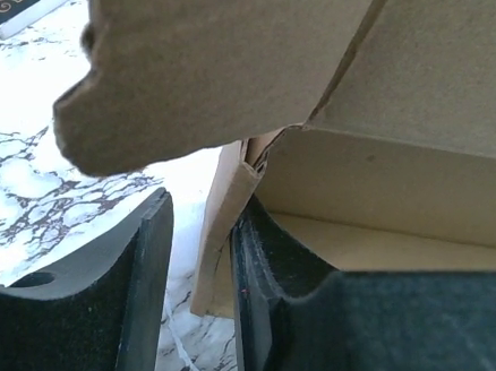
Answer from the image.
- Which edge of the photo, right or left, is the plain brown cardboard box at (382, 8) farther from? Format: JSON
- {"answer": "left"}
- To turn away from the plain brown cardboard box at (382, 8), should the wrist camera pan right or left? Format: JSON
- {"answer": "left"}
